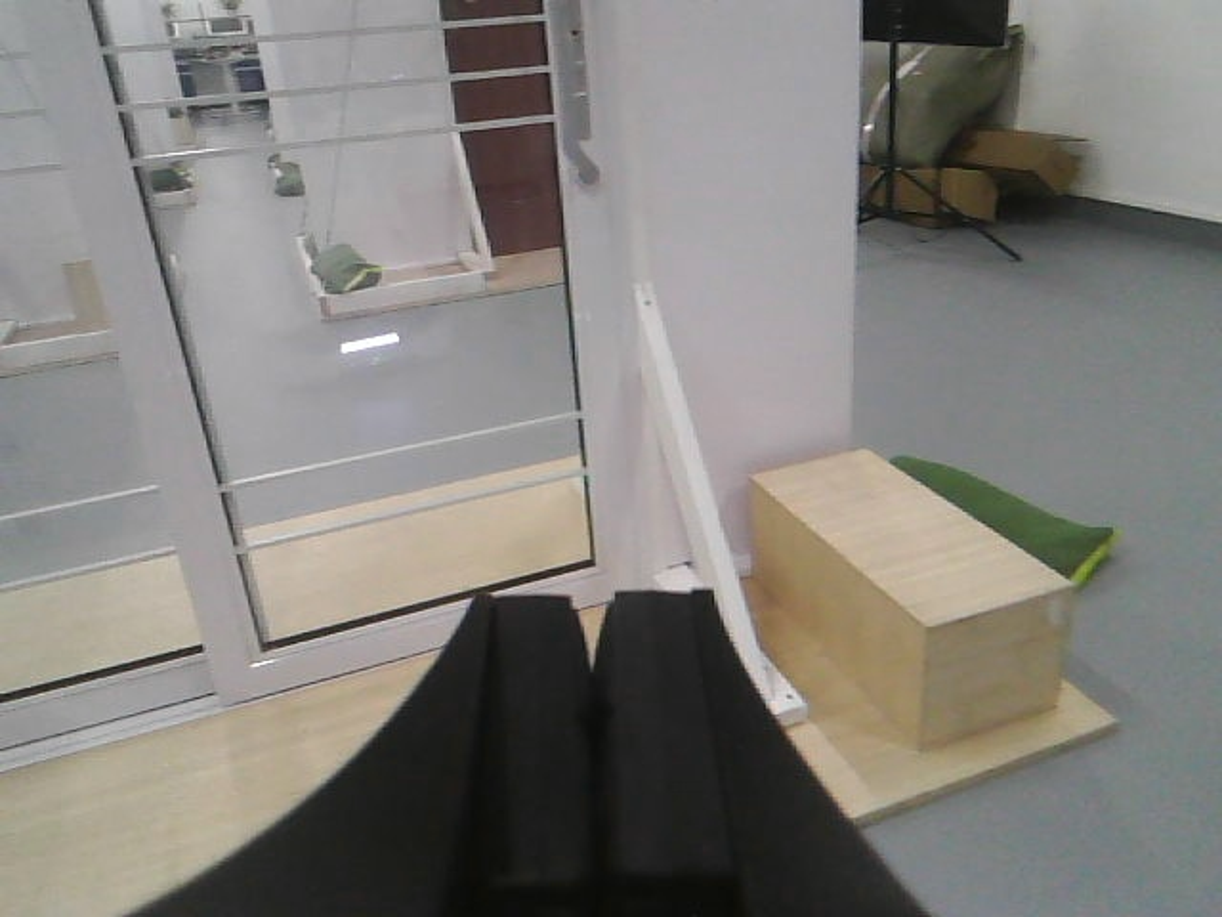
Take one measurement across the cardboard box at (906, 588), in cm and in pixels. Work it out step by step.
Real size ≈ 30.8 cm
Edge pixels: (848, 677), (958, 509)
Size in the image = √((958 − 848)² + (677 − 509)²) = 201 px
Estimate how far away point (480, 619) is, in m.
0.116
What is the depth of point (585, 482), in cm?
158.2
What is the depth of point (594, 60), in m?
1.354
